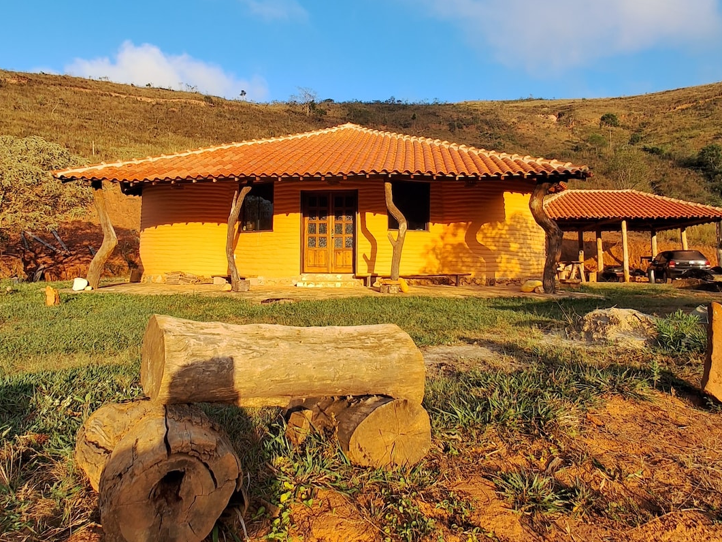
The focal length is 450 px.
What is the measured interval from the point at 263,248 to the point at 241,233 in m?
0.76

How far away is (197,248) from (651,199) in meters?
16.8

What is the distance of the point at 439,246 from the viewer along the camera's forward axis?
11277mm

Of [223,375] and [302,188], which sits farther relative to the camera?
[302,188]

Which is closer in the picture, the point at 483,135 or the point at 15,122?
the point at 15,122

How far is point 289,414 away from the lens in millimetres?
2824

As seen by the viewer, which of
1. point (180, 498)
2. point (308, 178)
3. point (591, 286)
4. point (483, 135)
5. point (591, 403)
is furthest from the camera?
point (483, 135)

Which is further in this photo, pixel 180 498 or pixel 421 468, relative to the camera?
pixel 421 468

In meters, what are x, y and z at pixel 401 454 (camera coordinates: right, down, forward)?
(0.21, 0.97, 2.39)

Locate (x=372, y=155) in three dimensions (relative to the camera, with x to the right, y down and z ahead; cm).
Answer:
(28, -280, 1101)

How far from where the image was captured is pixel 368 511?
80.7 inches

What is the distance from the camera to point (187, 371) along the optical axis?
2.22 m

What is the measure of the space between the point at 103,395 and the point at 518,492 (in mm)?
2794

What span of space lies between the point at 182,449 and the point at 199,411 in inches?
16.1

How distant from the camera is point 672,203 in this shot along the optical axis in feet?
55.5

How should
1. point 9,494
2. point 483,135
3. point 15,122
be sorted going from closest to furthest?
point 9,494, point 15,122, point 483,135

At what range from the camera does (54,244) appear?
15521 millimetres

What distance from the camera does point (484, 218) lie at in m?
11.1

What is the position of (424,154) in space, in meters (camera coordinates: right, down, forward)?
(1.61, -2.93, 11.37)

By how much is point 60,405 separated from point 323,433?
1.85 metres

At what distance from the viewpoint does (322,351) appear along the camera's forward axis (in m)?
2.53

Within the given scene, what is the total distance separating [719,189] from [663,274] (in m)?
17.6

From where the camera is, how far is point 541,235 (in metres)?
12.1
